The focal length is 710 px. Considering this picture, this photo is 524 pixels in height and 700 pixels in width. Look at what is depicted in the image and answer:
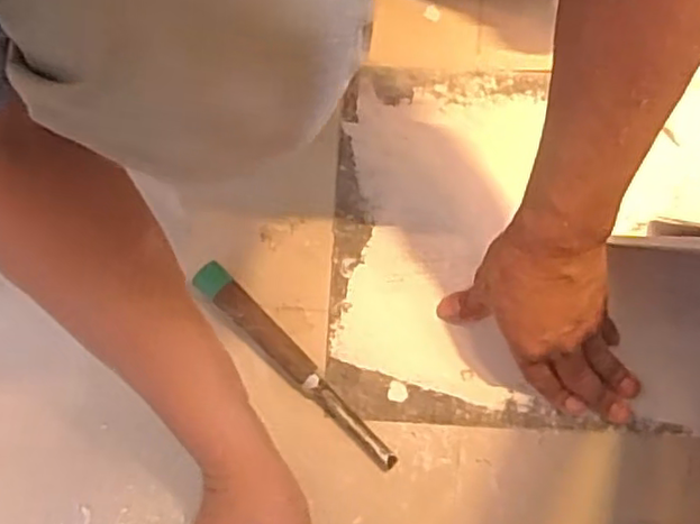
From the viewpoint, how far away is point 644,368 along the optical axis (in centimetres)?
54.5

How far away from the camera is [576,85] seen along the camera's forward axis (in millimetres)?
366

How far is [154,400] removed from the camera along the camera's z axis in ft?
1.34

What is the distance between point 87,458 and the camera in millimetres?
532

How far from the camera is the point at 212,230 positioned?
22.22 inches

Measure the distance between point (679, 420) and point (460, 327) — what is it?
0.17m

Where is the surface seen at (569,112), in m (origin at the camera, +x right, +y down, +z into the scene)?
(0.116, -0.079, 0.378)

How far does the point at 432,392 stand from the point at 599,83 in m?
0.27

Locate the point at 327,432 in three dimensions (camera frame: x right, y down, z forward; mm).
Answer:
(-17, 128, 534)

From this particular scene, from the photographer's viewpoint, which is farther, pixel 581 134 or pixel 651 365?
pixel 651 365

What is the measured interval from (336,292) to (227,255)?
0.09 m

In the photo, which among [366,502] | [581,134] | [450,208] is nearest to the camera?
[581,134]

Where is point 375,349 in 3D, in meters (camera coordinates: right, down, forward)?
(0.020, 0.067, 0.546)

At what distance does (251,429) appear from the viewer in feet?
1.38

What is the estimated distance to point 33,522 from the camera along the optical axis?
1.703 ft

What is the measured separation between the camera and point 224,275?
54.3cm

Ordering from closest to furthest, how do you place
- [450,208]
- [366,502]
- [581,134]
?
[581,134] → [366,502] → [450,208]

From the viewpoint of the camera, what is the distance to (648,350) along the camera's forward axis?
1.799ft

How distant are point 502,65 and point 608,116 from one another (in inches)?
10.10

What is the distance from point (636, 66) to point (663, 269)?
0.883 feet

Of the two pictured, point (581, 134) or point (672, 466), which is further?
point (672, 466)

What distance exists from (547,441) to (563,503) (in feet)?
0.15
